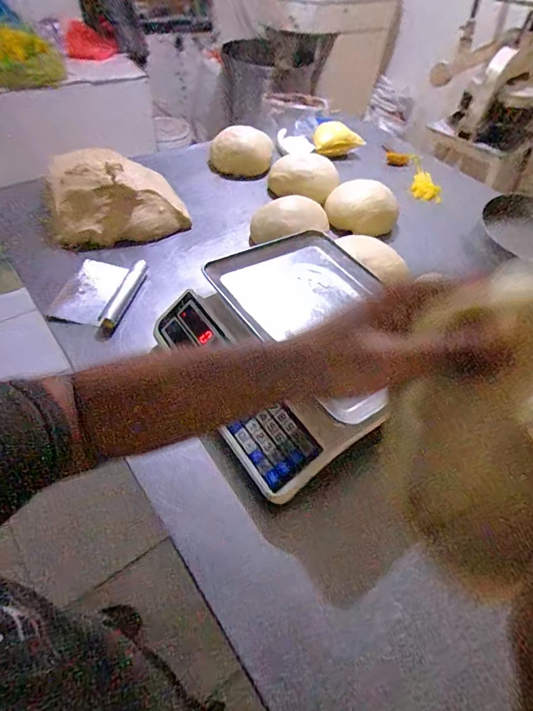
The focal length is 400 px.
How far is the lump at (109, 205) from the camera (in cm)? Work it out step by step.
Opposite edges: (49, 217), (190, 217)
True size ≈ 28.6 cm
Size in the image = 190 − 49 = 141 px
Distance = focal length × true size ÷ size in the image = 400 × 28.6 ÷ 141 = 81.1 cm
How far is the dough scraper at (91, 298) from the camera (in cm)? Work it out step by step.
Opposite edges: (48, 318), (147, 265)
True size ≈ 19.3 cm
Size in the image = √((147 − 48)² + (318 − 265)²) = 112 px
Distance = focal length × true size ÷ size in the image = 400 × 19.3 ÷ 112 = 68.9 cm
